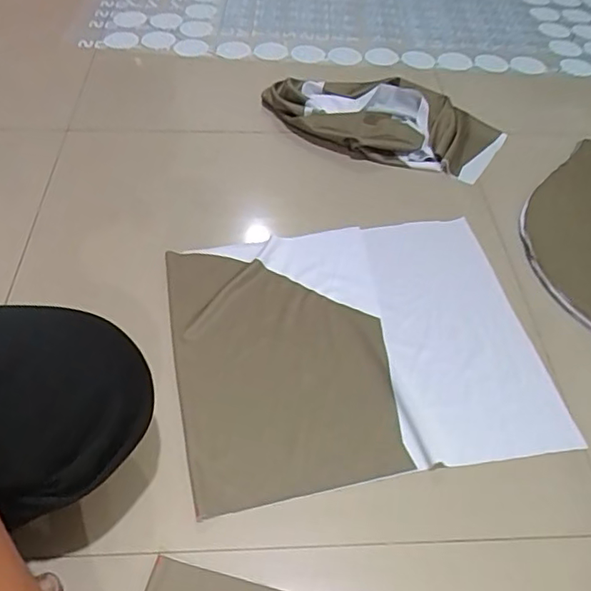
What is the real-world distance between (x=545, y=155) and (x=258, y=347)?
1.669ft

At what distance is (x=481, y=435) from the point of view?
54.1 cm

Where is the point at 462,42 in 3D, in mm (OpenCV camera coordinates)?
(317, -482, 1053)

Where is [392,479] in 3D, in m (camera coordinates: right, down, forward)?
(0.090, 0.170, 0.512)

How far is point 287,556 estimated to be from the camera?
46.7 centimetres

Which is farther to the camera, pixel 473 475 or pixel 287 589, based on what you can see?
pixel 473 475

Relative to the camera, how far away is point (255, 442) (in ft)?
1.741

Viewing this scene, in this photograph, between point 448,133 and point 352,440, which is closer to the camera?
point 352,440

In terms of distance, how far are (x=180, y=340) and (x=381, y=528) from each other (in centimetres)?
27.5

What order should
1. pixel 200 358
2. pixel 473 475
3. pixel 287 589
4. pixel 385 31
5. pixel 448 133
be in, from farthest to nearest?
pixel 385 31 > pixel 448 133 > pixel 200 358 > pixel 473 475 > pixel 287 589

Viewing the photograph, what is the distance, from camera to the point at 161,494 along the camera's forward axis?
49.1cm

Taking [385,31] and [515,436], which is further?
[385,31]

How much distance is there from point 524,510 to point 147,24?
0.978 m

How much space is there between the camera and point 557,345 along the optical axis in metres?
0.611

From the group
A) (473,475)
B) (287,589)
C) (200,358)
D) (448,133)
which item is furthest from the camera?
(448,133)

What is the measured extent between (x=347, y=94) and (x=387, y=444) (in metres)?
0.590

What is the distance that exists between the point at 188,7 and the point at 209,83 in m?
0.216

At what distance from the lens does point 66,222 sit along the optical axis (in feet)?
2.318

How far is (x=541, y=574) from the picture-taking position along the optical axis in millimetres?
463

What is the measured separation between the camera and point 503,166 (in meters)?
0.795

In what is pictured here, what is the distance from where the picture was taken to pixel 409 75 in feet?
3.269

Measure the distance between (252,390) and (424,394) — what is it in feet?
0.580

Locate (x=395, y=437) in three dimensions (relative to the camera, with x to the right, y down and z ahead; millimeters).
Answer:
(97, 138, 537)
